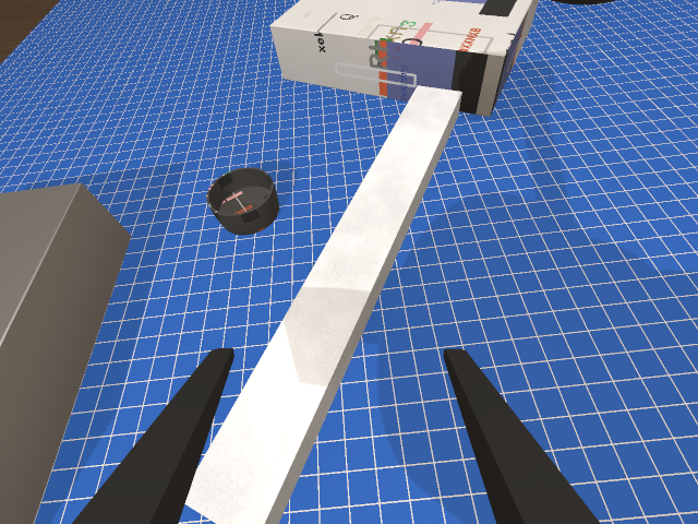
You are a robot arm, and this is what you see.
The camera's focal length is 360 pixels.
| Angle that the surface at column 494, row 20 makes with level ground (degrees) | 0 |
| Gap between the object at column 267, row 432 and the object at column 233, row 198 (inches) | 2 |
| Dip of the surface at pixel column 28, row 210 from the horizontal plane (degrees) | 0 |
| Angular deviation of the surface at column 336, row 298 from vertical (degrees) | 90 |
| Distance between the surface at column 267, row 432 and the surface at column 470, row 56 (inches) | 9 |
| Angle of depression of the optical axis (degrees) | 55 |
